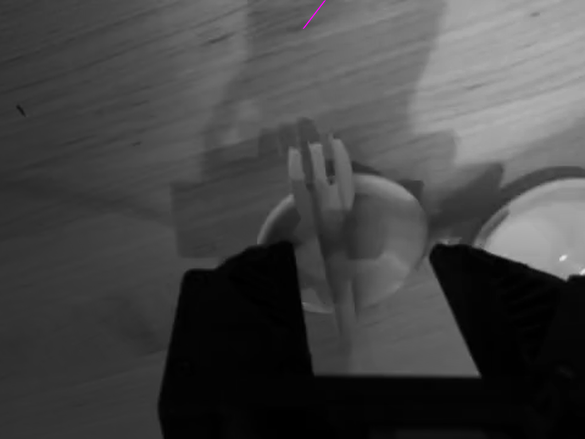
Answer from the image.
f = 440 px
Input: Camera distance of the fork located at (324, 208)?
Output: About 201 millimetres.
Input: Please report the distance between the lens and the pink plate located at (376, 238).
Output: Its depth is about 214 millimetres.
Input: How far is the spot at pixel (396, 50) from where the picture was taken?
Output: Around 171 millimetres.
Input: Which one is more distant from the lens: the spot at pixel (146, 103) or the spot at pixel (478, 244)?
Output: The spot at pixel (478, 244) is farther.
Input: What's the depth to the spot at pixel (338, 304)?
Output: Its depth is about 215 millimetres.
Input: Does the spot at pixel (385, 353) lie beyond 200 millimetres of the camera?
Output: yes
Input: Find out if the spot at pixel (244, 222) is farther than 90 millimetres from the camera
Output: yes
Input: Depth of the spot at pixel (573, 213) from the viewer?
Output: About 231 millimetres from the camera.
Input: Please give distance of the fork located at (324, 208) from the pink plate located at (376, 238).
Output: Best guess: 32 millimetres.
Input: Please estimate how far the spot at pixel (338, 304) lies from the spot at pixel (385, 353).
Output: Around 80 millimetres, point to point.
